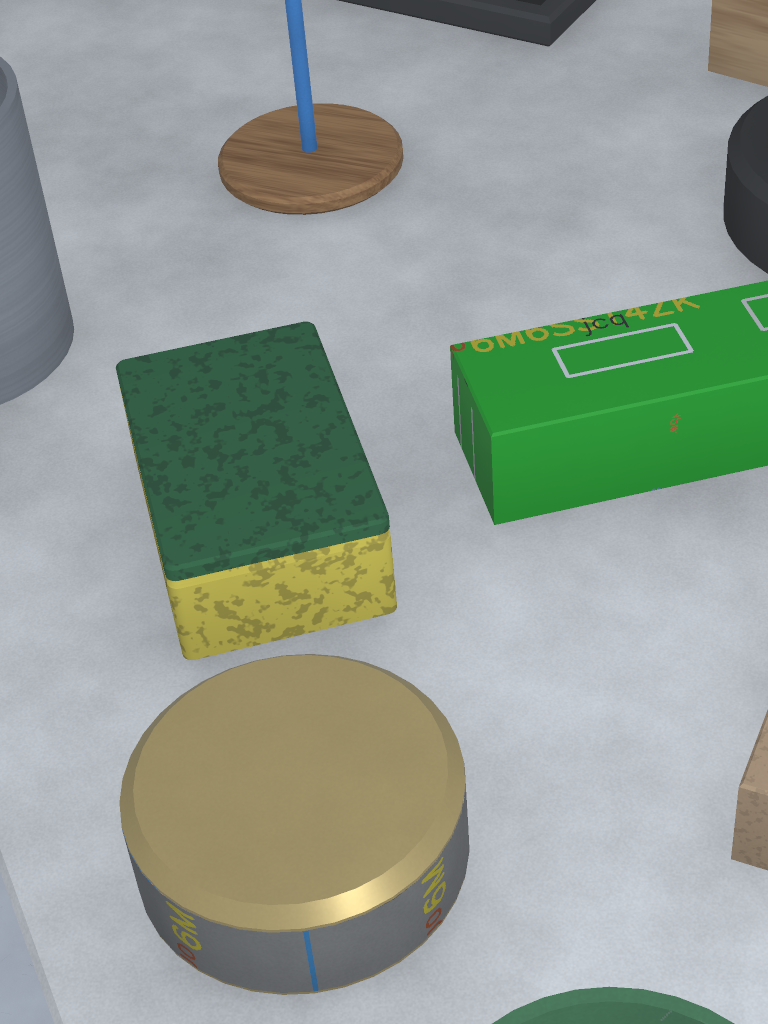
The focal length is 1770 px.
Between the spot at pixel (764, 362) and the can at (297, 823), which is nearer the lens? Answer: The can at (297, 823)
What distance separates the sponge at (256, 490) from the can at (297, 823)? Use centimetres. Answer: 11.6 centimeters
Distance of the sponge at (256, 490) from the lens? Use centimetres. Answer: 50.1 centimeters
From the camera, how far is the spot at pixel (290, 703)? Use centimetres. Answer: 44.7 centimeters
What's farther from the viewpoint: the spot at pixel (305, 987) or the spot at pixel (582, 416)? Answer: The spot at pixel (582, 416)
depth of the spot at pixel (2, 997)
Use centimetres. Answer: 132.9 centimeters
